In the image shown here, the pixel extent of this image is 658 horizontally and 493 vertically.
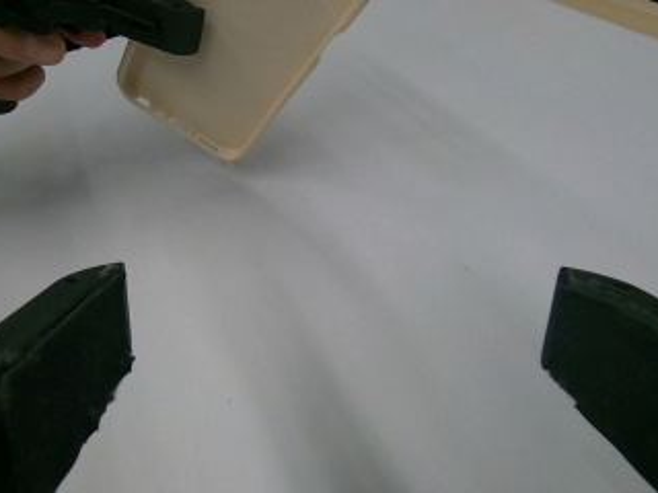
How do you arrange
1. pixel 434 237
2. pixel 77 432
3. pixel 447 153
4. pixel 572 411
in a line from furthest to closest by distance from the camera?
pixel 447 153
pixel 434 237
pixel 572 411
pixel 77 432

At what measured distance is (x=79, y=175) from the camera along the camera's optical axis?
306 millimetres

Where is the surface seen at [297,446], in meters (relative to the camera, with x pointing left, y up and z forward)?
(0.013, -0.081, 0.179)

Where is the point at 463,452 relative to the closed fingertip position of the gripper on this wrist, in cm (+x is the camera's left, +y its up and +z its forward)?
(-5.1, -7.2, 6.0)

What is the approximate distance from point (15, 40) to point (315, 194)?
0.17m

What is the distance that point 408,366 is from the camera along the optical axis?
19.6 centimetres

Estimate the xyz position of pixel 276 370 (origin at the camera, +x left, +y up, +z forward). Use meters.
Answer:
(0.024, -0.056, 0.200)

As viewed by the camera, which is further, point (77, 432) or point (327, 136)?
point (327, 136)

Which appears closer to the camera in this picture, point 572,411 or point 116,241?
point 572,411

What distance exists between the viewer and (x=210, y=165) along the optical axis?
297 millimetres

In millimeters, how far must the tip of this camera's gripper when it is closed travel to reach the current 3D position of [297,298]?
113

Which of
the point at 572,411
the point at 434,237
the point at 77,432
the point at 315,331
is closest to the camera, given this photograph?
the point at 77,432

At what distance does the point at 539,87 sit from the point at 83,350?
32.8 centimetres

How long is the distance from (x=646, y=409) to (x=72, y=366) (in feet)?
0.29

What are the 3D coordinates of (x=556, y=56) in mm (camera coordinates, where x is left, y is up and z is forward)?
(-162, 136, 333)

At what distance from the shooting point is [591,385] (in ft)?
0.27

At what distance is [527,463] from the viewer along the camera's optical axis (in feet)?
0.55

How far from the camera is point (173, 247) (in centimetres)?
25.2

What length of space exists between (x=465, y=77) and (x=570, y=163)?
106 millimetres

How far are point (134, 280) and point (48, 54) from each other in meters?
0.12

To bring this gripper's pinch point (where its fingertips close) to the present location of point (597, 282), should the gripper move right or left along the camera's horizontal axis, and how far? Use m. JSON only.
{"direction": "right", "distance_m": 0.046}

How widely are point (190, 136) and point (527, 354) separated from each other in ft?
0.66

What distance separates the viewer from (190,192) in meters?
0.28

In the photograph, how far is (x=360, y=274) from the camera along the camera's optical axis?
229mm

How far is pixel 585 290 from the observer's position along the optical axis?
78mm

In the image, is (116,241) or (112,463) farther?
(116,241)

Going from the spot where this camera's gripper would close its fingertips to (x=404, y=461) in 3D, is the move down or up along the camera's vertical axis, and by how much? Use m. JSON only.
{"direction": "down", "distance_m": 0.075}
